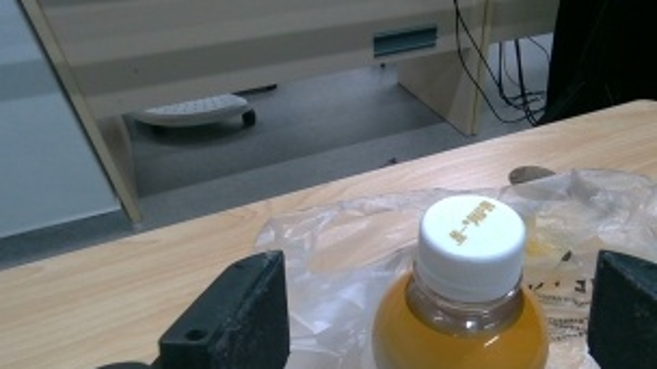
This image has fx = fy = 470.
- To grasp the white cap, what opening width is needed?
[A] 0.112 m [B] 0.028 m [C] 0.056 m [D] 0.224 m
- [B] 0.028 m
